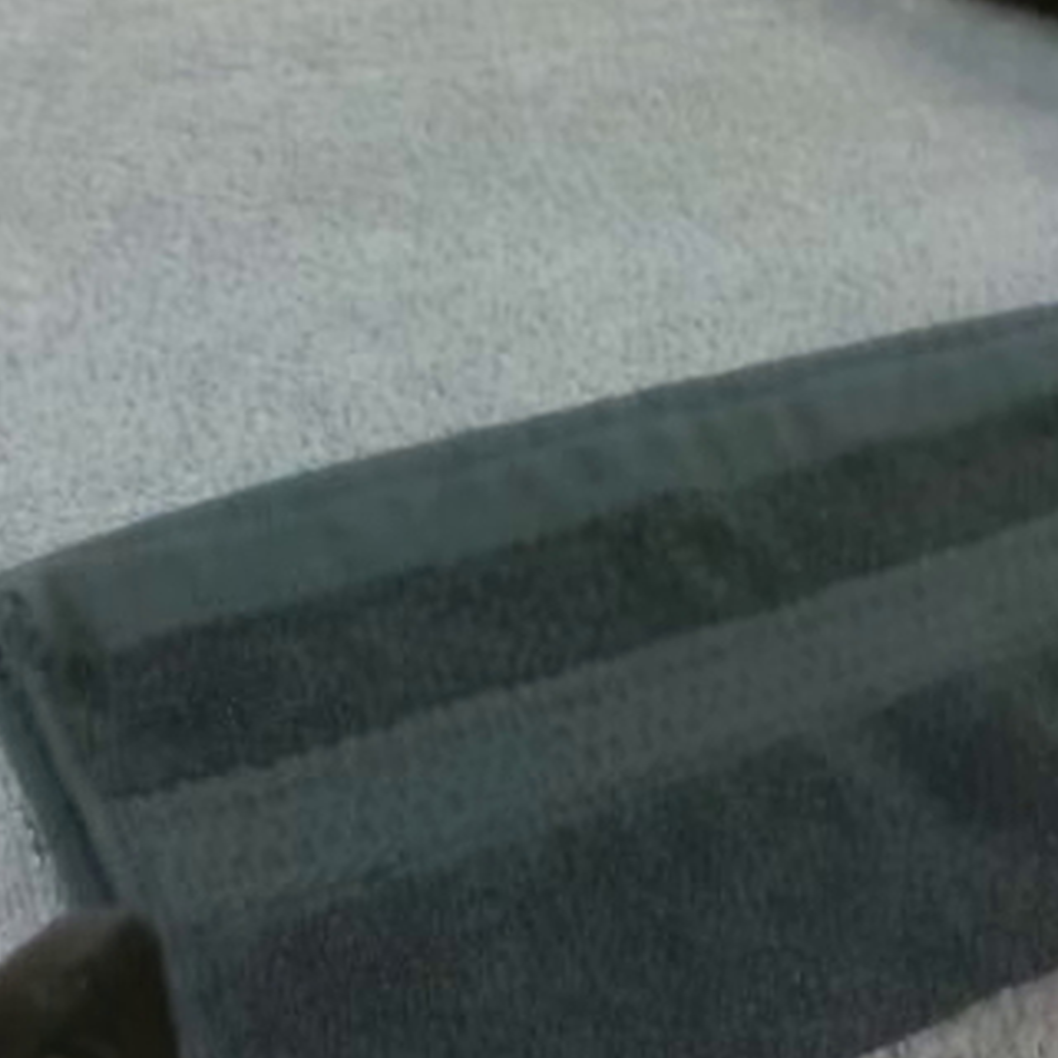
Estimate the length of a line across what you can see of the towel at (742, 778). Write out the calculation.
True size ≈ 13.8 cm
Edge pixels: (576, 410), (865, 1049)
Apparent size = √((865 - 576)² + (1049 - 410)²) = 701 px
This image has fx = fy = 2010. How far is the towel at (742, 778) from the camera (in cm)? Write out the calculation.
Depth = focal length × true size / apparent size = 2010 × 13.8 / 701 = 39.6 cm
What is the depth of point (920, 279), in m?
0.470
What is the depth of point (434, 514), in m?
0.385
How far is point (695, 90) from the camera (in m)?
0.473
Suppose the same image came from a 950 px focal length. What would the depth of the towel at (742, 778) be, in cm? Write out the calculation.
Depth = focal length × true size / apparent size = 950 × 13.8 / 701 = 18.7 cm
